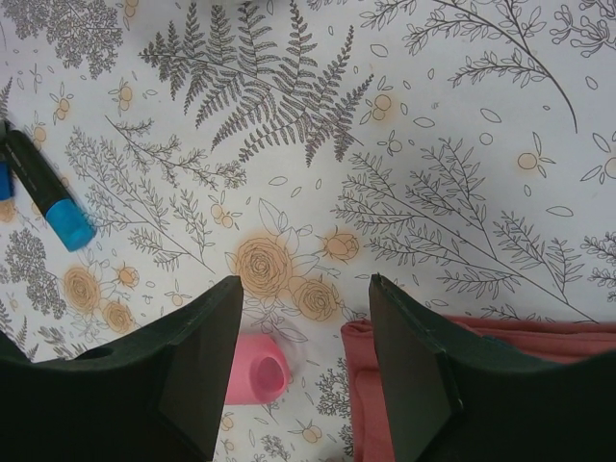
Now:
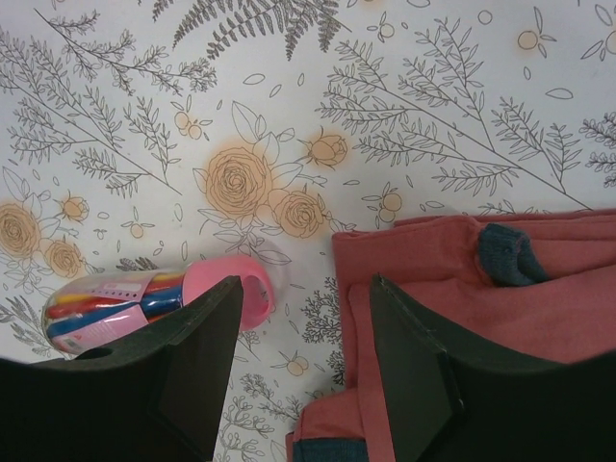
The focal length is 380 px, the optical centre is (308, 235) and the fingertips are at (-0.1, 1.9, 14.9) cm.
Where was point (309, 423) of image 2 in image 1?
out of view
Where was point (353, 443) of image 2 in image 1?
out of view
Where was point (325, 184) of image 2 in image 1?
[339, 276]
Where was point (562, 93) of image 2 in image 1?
[562, 211]
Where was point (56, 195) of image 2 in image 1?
[113, 264]
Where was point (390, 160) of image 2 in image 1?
[397, 259]
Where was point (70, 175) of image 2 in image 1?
[125, 249]
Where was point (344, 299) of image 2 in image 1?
[352, 383]
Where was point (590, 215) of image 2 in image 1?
[593, 330]
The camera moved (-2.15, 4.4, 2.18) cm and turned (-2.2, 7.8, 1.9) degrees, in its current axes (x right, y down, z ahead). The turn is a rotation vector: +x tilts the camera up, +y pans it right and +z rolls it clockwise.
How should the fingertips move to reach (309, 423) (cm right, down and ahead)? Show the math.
In image 1: out of view, so can't triangulate
Depth by eye ≈ 21.8 cm
Right of the camera = (x − centre x) × depth ÷ focal length = (309 − 308) × 21.8 ÷ 380 = 0.1 cm
Down from the camera = (y − centre y) × depth ÷ focal length = (423 − 235) × 21.8 ÷ 380 = 10.8 cm
From the fingertips = (right, down, depth) − fingertips = (0.1, 10.8, 21.8) − (-0.1, 1.9, 14.9) = (0.2, 8.9, 6.9) cm
Would closing now pinch that exact spot? no
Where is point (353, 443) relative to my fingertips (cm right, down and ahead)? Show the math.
In image 1: out of view, so can't triangulate
Depth by eye ≈ 21.0 cm
Right of the camera = (x − centre x) × depth ÷ focal length = (353 − 308) × 21.0 ÷ 380 = 2.5 cm
Down from the camera = (y − centre y) × depth ÷ focal length = (443 − 235) × 21.0 ÷ 380 = 11.5 cm
From the fingertips = (right, down, depth) − fingertips = (2.5, 11.5, 21.0) − (-0.1, 1.9, 14.9) = (2.6, 9.6, 6.1) cm
Would closing now pinch that exact spot? no
